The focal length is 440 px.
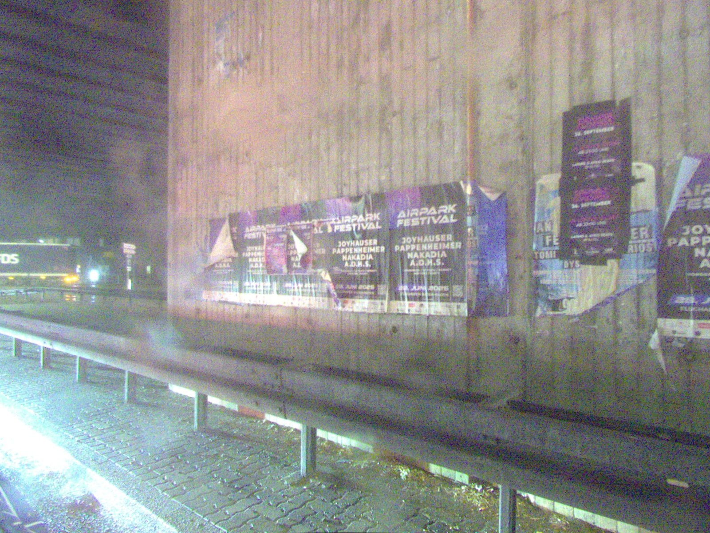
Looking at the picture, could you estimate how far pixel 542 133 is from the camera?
2485 mm

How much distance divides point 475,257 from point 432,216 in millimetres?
412

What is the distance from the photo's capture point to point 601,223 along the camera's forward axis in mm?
2295

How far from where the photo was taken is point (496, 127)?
107 inches

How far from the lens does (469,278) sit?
2755 mm

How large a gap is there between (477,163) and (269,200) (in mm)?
1960

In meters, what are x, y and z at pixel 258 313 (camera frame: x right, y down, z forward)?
(-0.88, 0.41, 4.01)

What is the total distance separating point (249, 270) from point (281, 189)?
31.3 inches

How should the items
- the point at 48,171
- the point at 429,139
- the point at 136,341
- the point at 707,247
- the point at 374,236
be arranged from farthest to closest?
1. the point at 48,171
2. the point at 136,341
3. the point at 374,236
4. the point at 429,139
5. the point at 707,247

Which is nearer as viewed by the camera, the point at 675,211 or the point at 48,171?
the point at 675,211

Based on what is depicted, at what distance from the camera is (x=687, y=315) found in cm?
209

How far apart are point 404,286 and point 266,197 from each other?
1625 millimetres

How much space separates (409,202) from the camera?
3022mm

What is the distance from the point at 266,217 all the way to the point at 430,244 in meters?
1.62

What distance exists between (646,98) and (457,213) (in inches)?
43.8

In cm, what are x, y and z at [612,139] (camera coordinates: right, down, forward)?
(131, -63, 227)

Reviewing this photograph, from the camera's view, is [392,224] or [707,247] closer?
[707,247]

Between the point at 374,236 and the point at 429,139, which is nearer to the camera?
the point at 429,139

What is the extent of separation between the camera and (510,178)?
2.65 metres

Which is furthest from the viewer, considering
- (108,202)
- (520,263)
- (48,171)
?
(108,202)

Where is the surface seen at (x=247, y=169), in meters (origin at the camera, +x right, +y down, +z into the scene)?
(-1.00, -0.88, 4.12)

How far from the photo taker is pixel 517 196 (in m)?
2.63

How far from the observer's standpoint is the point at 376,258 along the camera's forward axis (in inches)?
125
